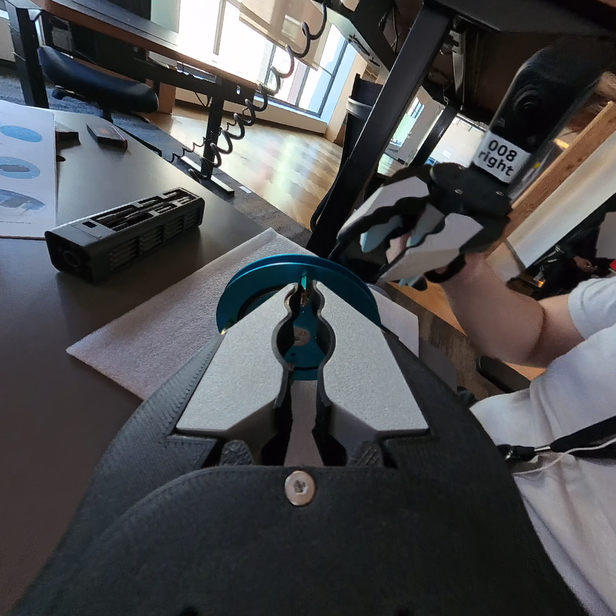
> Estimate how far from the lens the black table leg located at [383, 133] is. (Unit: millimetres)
That's 614 mm.
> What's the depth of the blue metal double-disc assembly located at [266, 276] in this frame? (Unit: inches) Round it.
6 in from the camera.
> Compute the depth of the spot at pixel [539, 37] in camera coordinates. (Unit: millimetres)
Looks like 491 mm.
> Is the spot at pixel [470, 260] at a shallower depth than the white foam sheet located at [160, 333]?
no
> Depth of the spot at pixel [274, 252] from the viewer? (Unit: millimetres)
The depth is 377 mm.
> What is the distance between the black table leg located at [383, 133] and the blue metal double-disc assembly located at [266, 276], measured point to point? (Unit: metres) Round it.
approx 0.64 m
